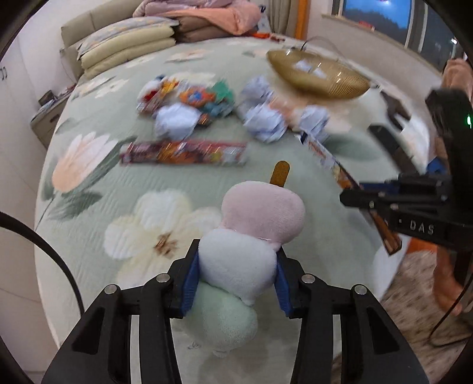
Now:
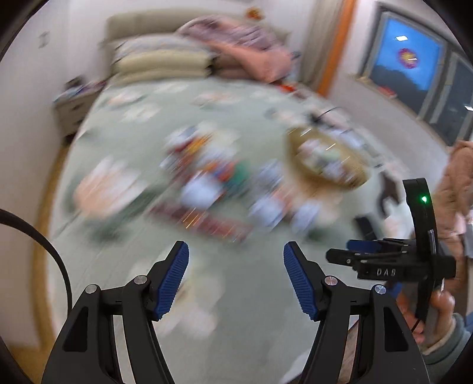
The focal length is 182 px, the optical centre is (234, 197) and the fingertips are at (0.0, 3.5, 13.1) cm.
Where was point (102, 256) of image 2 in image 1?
[78, 222]
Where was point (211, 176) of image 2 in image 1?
[187, 105]
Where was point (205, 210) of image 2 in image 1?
[185, 139]
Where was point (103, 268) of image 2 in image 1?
[82, 233]
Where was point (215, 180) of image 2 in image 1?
[192, 108]
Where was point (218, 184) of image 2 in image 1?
[196, 111]
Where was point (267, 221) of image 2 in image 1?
[267, 128]
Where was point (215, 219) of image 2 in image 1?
[200, 145]
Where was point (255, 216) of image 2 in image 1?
[250, 126]
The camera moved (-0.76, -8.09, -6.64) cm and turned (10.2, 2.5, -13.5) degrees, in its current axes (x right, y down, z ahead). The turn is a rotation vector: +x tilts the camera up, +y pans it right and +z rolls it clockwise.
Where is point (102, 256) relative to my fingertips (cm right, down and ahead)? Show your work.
In image 1: (78, 222)
Lens distortion: too large to triangulate
Depth ≈ 22.6 cm
Right of the camera ≈ -21.5 cm
Down from the camera ≈ 9.7 cm
Offset = (right, down, depth) − fingertips = (-21.5, 9.7, 22.6) − (0.0, 3.5, 13.1) = (-21.5, 6.2, 9.5) cm
Between the fingers? no
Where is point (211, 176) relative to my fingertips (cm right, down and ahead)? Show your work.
In image 1: (187, 105)
Lens distortion: too large to triangulate
Depth ≈ 34.2 cm
Right of the camera = (x − centre x) × depth ÷ focal length = (211 − 234) × 34.2 ÷ 182 = -4.3 cm
Down from the camera = (y − centre y) × depth ÷ focal length = (176 − 197) × 34.2 ÷ 182 = -3.9 cm
Offset = (right, down, depth) − fingertips = (-4.3, -3.9, 34.2) − (0.0, 3.5, 13.1) = (-4.3, -7.4, 21.1) cm
Between the fingers? no
